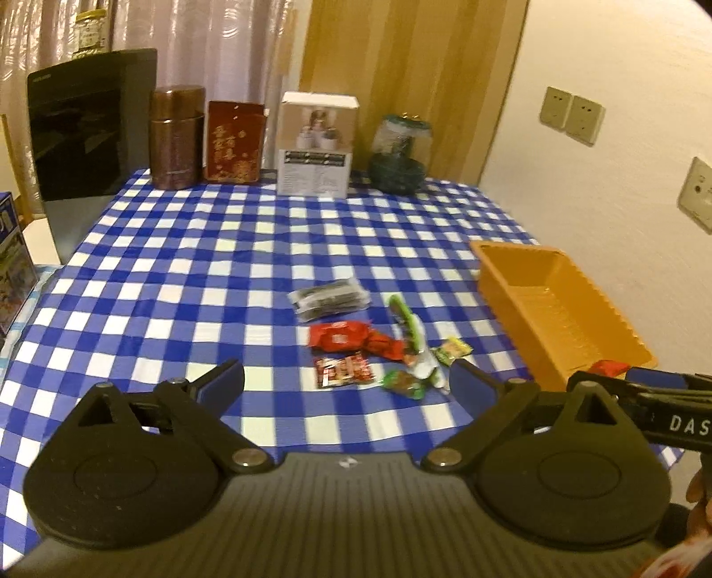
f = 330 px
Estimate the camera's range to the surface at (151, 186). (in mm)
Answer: 563mm
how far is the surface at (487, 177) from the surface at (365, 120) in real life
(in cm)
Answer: 37.2cm
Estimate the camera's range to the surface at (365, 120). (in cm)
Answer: 68.1cm
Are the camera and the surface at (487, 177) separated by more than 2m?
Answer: no
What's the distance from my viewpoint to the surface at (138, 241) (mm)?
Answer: 424mm
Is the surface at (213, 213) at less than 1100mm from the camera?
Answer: yes
